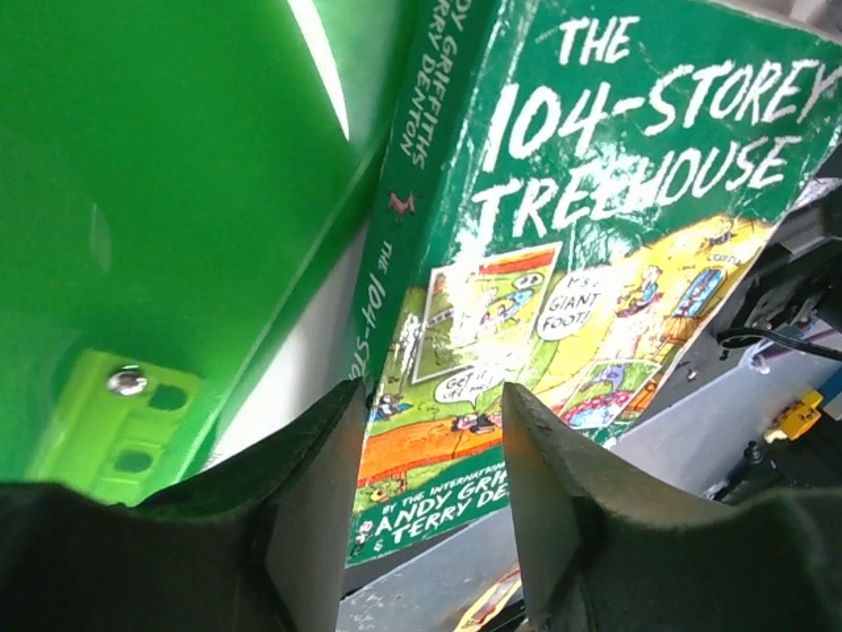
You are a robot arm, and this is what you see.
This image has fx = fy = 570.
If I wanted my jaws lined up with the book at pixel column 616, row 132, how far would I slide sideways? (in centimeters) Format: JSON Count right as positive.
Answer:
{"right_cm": 4.3}
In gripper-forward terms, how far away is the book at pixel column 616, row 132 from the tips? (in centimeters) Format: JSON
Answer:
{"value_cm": 3.5}
